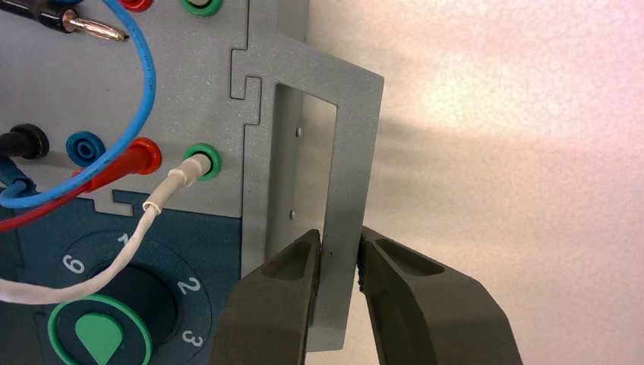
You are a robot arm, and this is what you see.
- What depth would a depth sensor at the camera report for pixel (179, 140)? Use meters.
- about 0.118 metres
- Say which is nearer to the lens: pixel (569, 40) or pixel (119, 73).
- pixel (119, 73)
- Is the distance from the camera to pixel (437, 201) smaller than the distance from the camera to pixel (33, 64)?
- no
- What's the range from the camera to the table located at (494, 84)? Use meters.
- about 0.182 metres
